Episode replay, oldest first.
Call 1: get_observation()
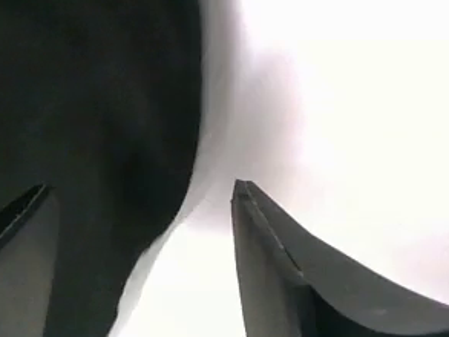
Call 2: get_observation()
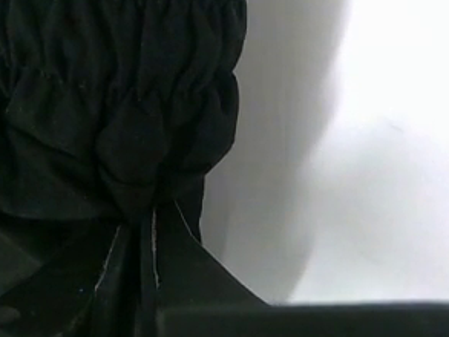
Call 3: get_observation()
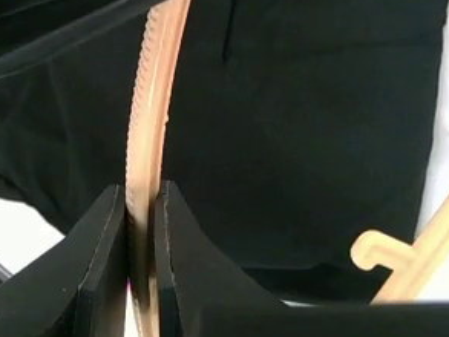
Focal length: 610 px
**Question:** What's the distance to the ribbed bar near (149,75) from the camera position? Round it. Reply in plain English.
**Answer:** Roughly 0.12 m from the viewpoint.

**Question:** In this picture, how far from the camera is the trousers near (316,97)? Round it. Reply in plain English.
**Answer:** It's roughly 0.32 m from the lens.

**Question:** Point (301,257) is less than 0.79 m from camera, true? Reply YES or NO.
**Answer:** YES

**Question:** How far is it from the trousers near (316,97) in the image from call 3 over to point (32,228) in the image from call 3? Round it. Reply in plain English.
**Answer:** That's roughly 0.30 m.

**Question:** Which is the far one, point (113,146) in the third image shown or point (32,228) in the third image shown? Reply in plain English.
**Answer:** Point (32,228) in the third image shown is the farther one.

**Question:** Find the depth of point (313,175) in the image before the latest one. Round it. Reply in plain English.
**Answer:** It's about 0.18 m away.

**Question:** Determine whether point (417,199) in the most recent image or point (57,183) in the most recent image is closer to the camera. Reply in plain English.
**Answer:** Point (417,199) in the most recent image is closer to the camera.

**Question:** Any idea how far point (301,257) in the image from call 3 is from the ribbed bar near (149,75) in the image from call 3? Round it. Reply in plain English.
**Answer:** I'd say 0.23 m.

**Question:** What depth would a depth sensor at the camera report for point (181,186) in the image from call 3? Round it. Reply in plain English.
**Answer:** Roughly 0.37 m from the viewpoint.

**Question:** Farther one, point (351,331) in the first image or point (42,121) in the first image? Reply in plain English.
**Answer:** Point (42,121) in the first image is the farther one.

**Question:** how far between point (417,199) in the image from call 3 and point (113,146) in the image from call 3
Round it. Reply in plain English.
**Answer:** Just about 0.21 m.

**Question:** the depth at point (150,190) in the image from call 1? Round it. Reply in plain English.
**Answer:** Close to 0.21 m.

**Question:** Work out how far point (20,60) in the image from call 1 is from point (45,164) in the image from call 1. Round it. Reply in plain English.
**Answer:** It's about 0.04 m.

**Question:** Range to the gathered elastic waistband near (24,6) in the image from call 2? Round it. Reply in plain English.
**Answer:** Around 0.11 m.

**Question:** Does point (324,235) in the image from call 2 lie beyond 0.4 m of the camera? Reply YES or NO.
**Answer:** NO

